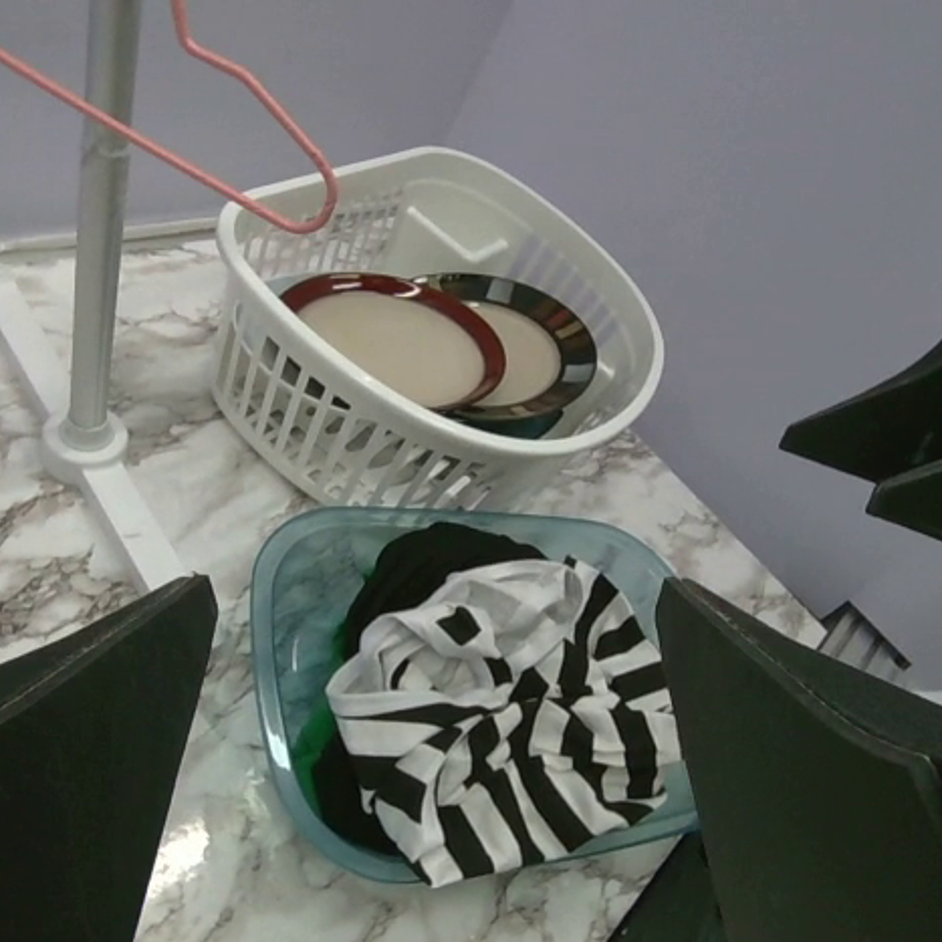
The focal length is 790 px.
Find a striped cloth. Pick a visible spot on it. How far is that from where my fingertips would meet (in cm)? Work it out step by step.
Where the fingertips would meet: at (433, 593), depth ≈ 14.9 cm
Striped cloth: at (505, 707), depth ≈ 46.2 cm
Ahead = object depth - fingertip depth = 46.2 - 14.9 = 31.3 cm
Right of the fingertips ≈ 2.9 cm
Down from the fingertips ≈ 10.6 cm
Distance = sqrt(ahead^2 + right^2 + down^2) = sqrt(31.3^2 + 2.9^2 + 10.6^2) = 33.2 cm
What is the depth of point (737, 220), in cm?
81.6
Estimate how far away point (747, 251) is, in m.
0.820
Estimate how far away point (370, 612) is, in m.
0.512
